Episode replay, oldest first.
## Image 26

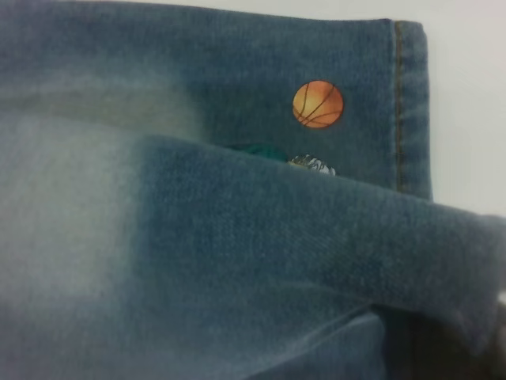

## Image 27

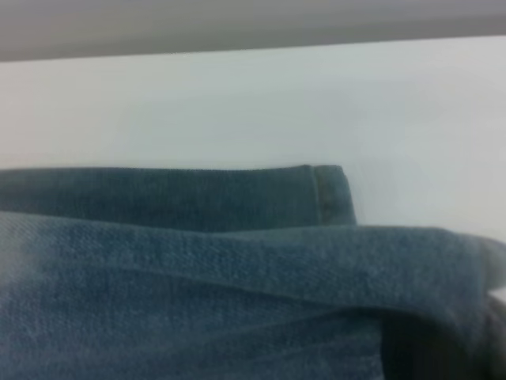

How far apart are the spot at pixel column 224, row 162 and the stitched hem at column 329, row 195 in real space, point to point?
Roughly 66 mm

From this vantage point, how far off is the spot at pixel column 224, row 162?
Roughly 289 mm

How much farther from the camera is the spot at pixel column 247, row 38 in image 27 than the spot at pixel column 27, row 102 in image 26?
85 mm

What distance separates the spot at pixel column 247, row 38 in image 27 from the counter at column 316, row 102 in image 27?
Roughly 113 mm

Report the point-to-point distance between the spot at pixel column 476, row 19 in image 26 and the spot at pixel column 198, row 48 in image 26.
Roughly 163 mm

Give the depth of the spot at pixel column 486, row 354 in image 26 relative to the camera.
Roughly 111 mm

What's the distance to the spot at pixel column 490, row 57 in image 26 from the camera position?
Roughly 272 mm

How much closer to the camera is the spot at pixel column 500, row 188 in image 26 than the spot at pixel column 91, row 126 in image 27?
58 mm

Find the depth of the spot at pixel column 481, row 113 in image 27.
Roughly 287 mm

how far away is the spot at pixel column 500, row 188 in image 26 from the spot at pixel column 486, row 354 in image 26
Roughly 166 mm

